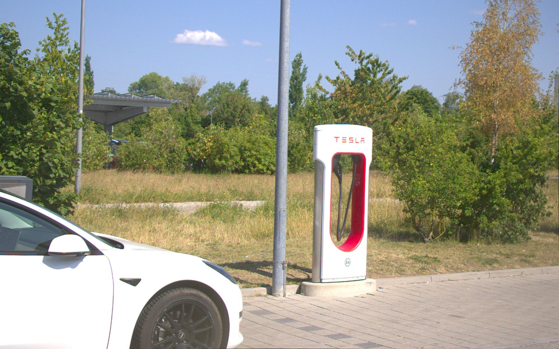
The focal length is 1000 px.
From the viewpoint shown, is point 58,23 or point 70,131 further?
point 58,23

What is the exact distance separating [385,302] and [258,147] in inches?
1052

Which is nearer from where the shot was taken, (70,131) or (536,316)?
(536,316)

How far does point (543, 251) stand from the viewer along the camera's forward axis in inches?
591

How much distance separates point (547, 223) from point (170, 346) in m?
12.7

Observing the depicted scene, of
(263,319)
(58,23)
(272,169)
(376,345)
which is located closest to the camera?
(376,345)

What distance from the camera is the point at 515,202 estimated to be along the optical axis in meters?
15.0

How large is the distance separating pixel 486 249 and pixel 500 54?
2218cm

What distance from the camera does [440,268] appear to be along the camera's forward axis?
41.1 feet

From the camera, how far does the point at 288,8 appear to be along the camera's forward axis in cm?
1028

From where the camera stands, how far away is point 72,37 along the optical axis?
1327 inches

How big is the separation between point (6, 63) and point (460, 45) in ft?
88.3

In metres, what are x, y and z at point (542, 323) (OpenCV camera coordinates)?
(2.58, 1.48, 9.71)

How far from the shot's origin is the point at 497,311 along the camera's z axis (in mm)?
10241

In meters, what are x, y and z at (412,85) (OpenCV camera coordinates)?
(5.98, -3.75, 44.10)

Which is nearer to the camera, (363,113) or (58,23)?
(58,23)

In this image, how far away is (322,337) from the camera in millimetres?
8662

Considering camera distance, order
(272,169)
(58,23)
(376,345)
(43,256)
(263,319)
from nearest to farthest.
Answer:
(43,256), (376,345), (263,319), (58,23), (272,169)

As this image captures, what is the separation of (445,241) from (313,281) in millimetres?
4378

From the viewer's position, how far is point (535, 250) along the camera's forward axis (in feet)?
49.0

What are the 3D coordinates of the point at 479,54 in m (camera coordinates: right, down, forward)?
(7.27, -4.16, 35.82)

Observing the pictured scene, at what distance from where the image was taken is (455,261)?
13.1 m

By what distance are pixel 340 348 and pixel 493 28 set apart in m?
29.3
